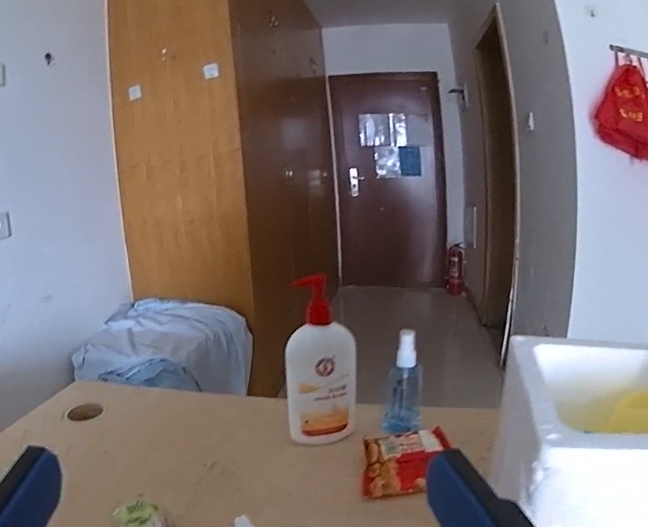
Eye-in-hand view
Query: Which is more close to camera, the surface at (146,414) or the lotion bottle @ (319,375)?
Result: lotion bottle @ (319,375)
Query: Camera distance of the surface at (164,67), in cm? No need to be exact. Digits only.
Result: 164
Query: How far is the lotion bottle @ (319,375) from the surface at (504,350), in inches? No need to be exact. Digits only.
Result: 87
